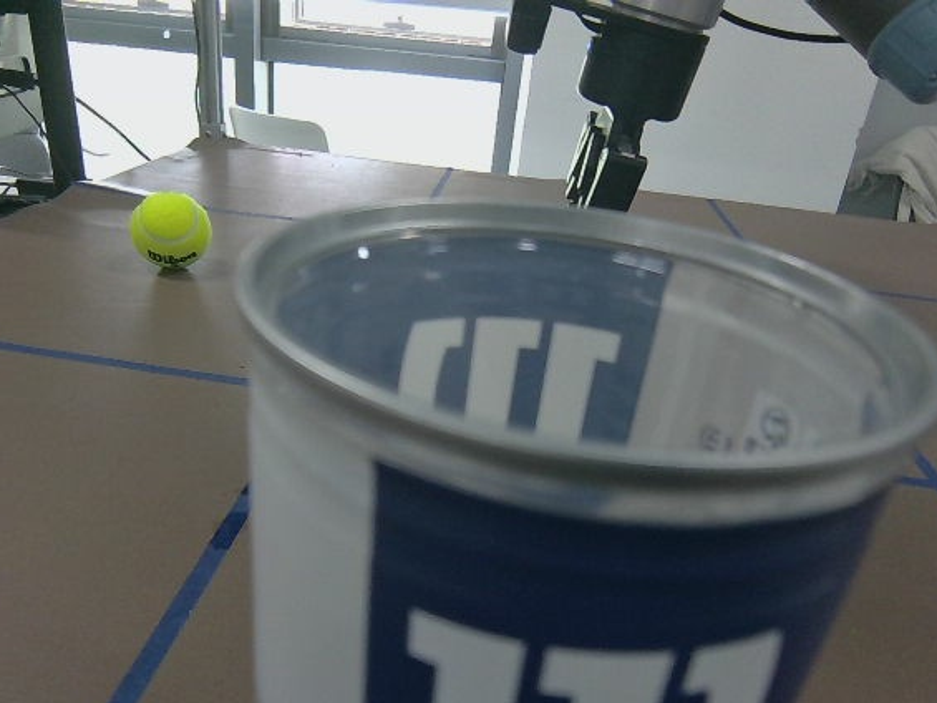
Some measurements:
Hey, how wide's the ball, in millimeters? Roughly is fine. 68mm or so.
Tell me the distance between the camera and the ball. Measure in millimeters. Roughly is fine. Close to 663mm.
